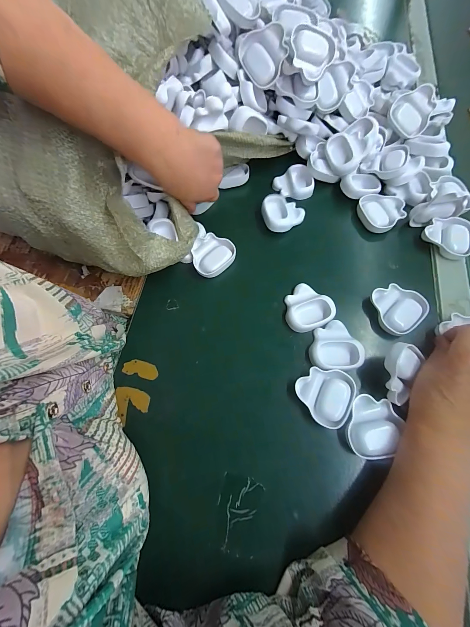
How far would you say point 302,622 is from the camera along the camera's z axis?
203 mm

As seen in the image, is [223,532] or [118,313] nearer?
[223,532]

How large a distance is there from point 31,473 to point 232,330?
236mm

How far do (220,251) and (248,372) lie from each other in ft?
0.57

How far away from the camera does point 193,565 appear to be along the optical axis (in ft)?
0.84

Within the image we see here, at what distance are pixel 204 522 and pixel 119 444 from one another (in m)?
0.12

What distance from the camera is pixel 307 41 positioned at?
13.30 inches

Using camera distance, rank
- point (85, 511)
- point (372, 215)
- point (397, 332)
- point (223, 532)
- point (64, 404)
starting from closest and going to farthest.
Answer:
point (85, 511) → point (64, 404) → point (223, 532) → point (397, 332) → point (372, 215)

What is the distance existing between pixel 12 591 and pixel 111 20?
0.47 meters

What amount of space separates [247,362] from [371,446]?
160mm

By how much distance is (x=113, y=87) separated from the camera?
22.2cm

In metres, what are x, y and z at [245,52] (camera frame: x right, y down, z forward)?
(0.014, -0.356, 0.356)

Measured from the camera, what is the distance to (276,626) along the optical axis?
0.654 ft

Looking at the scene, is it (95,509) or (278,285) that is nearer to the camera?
(95,509)

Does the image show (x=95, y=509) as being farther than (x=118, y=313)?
No

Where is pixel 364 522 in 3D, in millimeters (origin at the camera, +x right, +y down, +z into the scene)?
(117, 189, 236)

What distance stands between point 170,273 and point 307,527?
342mm

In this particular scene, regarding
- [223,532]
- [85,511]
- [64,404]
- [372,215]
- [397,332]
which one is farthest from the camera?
[372,215]

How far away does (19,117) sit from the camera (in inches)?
10.54

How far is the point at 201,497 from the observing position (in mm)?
277

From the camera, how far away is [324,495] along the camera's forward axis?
26.8cm

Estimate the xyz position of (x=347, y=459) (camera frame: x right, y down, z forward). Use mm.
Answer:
(121, 156, 279)

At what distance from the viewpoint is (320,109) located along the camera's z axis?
1.304 feet
